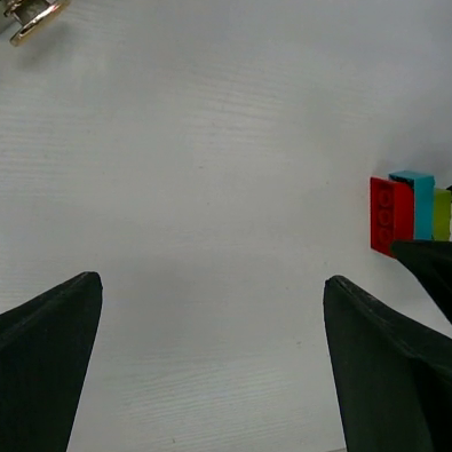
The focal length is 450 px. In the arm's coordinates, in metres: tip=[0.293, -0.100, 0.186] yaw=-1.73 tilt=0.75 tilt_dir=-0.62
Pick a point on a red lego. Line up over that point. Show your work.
Red lego: at (391, 197)
Going straight down, the gripper lands at: (121, 206)
Error right in the picture: about 0.204 m
Error up in the picture: about -0.001 m
Picture right, in the arm's axes = (cos(yaw), sin(yaw)) = (cos(-1.73), sin(-1.73)) = (-0.159, -0.987)
Picture up, in the arm's axes = (-sin(yaw), cos(yaw)) = (0.987, -0.159)
Move = error right * picture right + error up * picture up = 0.204 * (-0.159, -0.987) + (-0.001) * (0.987, -0.159) = (-0.033, -0.201) m
Goal = tip + move = (0.293, -0.100) + (-0.033, -0.201) = (0.260, -0.301) m
Length of the move = sqrt((-0.033)^2 + (-0.201)^2) = 0.204 m
Already lined up (within 0.02 m)? 0.204 >= 0.02, so no
